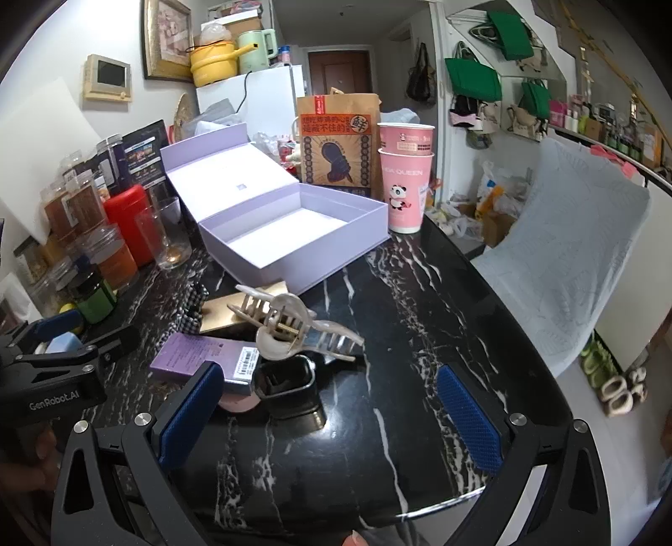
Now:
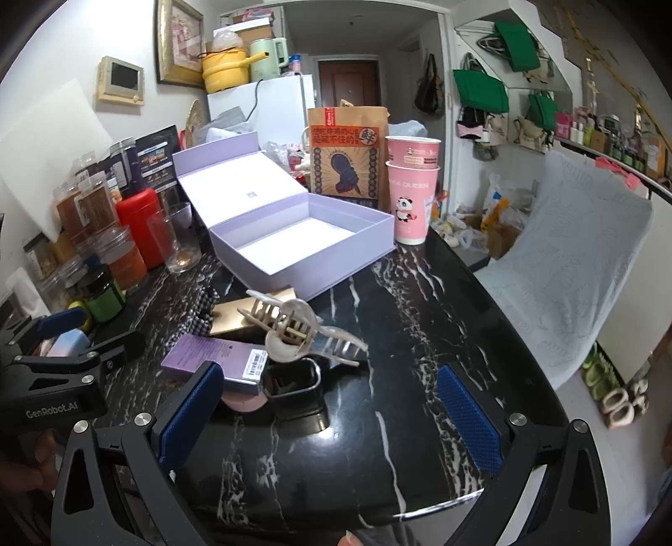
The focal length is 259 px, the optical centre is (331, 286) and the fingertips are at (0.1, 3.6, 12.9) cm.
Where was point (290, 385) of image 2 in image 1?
[284, 383]
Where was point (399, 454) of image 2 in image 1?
[399, 452]
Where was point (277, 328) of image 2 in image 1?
[268, 324]
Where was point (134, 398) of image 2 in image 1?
[126, 401]
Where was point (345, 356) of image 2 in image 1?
[341, 351]
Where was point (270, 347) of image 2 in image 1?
[261, 344]
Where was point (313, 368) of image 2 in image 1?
[307, 366]
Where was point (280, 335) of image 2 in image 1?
[272, 331]
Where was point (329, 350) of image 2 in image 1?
[323, 346]
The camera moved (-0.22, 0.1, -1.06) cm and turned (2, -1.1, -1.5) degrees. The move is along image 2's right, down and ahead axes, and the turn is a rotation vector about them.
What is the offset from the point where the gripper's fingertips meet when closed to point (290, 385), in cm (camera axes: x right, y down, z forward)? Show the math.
Same point in image 1: (284, 383)
Lens distortion: small
Without the rotation = (284, 383) rotated by (-2, 1.1, 1.5) degrees = (286, 392)
Parallax in y = 392 - 385 = 7 px, too small to triangulate
Depth ≈ 21.5 cm
Right of the camera ≈ -3.5 cm
Down from the camera ≈ 8.7 cm
Offset = (right, down, depth) - fingertips = (-3.5, 8.7, 21.5) - (0.1, 3.6, 12.9) = (-3.6, 5.1, 8.6) cm
Is that point where the fingertips would close? no
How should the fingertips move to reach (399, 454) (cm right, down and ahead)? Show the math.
Same point in image 1: (399, 452)
Lens distortion: noticeable, but triangulation still works here
Without the rotation = (399, 452) rotated by (-2, 1.1, 1.5) degrees = (401, 468)
Parallax in y = 468 - 454 = 14 px
Pixels from centre = 468 - 286 = 182 px
Depth = (focal length * move down - pixels from centre * move ahead) / parallax = (259 * 0.1 - 182 * (-1.06)) / 14 = (25.9 - (-192.92)) / 14 = 218.82 / 14 = 15.6 cm
Right of the camera ≈ 5.0 cm
Down from the camera ≈ 12.2 cm
Offset = (right, down, depth) - fingertips = (5.0, 12.2, 15.6) - (0.1, 3.6, 12.9) = (4.9, 8.6, 2.7) cm
Is that point where the fingertips would close? no
